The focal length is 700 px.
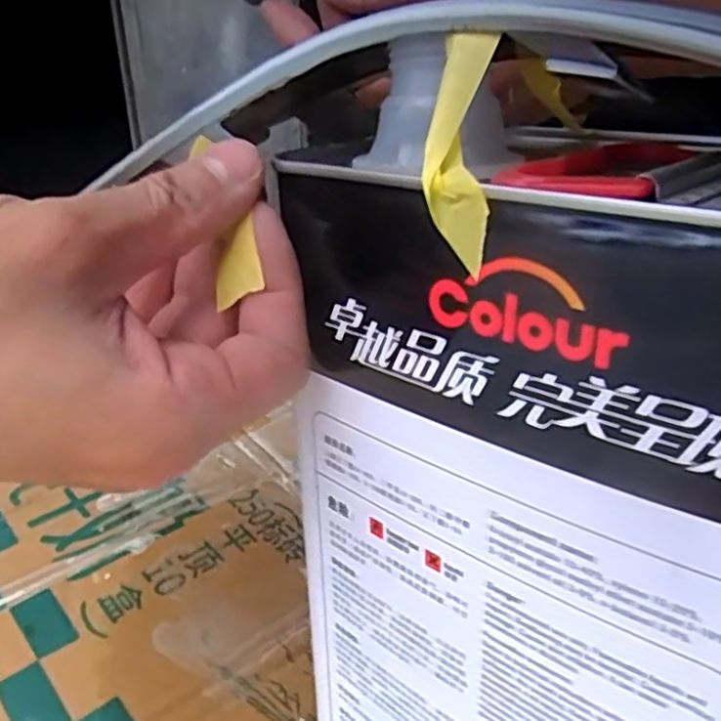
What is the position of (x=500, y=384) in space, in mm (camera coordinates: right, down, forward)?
(31, 5, 153)

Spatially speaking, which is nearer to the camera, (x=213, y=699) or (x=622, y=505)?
(x=622, y=505)

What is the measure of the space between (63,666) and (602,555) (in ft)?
0.953

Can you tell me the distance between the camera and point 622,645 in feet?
0.502

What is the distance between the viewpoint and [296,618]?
38.1cm

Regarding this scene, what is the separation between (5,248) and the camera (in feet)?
0.475

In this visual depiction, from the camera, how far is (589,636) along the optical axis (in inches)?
6.23

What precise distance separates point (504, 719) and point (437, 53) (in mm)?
172

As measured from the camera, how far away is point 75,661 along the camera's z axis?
34.1 cm

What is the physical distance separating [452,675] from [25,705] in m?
0.229

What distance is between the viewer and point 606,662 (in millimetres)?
157

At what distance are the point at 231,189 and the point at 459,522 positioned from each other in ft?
0.333

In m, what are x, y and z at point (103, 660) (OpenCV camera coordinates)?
(-0.126, 0.147, 0.343)

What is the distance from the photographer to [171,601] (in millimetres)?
375

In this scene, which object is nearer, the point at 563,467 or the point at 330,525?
the point at 563,467

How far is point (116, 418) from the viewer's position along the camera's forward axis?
0.483 ft

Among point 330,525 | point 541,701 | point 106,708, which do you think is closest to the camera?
point 541,701

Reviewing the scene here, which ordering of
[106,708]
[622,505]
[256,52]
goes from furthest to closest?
[256,52], [106,708], [622,505]

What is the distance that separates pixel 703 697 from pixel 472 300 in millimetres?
94

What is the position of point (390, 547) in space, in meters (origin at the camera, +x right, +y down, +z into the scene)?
(0.008, 0.053, 0.198)

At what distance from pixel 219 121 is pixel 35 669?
0.284 metres

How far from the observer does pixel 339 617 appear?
22.9 centimetres
